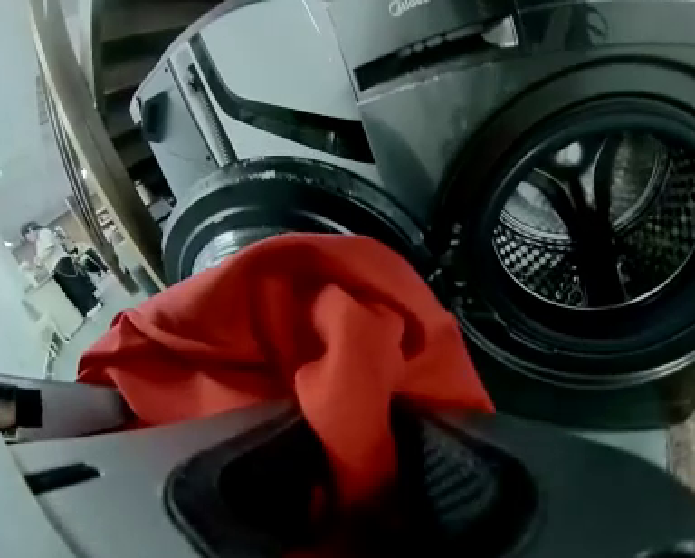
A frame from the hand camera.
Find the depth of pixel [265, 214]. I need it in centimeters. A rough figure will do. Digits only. 32
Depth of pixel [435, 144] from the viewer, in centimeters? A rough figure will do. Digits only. 29
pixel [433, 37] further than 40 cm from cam No
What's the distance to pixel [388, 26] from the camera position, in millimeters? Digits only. 226
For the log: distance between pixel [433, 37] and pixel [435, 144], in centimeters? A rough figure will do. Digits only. 12
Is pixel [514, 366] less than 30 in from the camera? Yes
